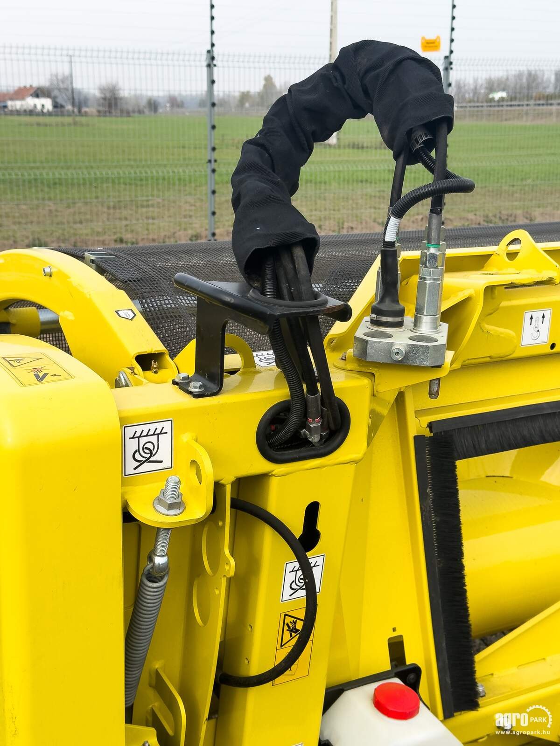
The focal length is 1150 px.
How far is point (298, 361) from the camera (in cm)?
183.4
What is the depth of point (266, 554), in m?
1.956
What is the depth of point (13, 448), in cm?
165.4
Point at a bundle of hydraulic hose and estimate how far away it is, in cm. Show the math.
Pixel: (297, 241)
Edge pixels: (261, 450), (378, 44)
Span in pixels = sqrt((378 - 261)^2 + (450 - 44)^2) = 423 px
True span: about 70.7 cm
Distance from the camera = focal length * true span / span in pixels = 1150 * 70.7 / 423 = 192.2 cm
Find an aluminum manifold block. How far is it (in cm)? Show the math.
Pixel: (400, 345)
Edge pixels: (354, 341), (446, 348)
Span in pixels = sqrt((446 - 354)^2 + (348 - 341)^2) = 92 px
True span: about 15.4 cm
Distance from the camera = focal length * true span / span in pixels = 1150 * 15.4 / 92 = 192.5 cm
